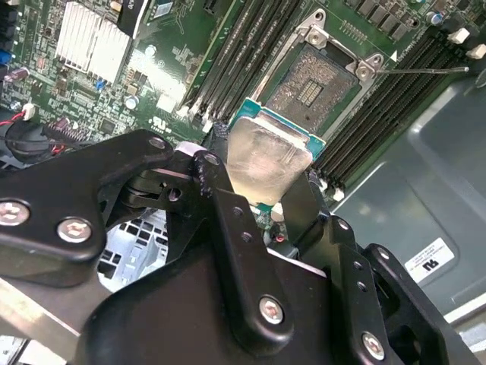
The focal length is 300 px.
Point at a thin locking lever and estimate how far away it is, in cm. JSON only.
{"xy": [425, 70], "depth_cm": 22.2}
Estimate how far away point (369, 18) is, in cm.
20.8
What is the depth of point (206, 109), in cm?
24.4
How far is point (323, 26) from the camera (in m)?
0.213
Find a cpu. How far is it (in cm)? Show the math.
Pixel: (267, 156)
Endpoints: (227, 136), (296, 177)
Span in the image = √((296 - 227)² + (177 - 136)²) = 80 px
True span ≈ 4.0 cm
Depth = focal length · true span / span in the image = 300 · 4.0 / 80 = 15.0 cm
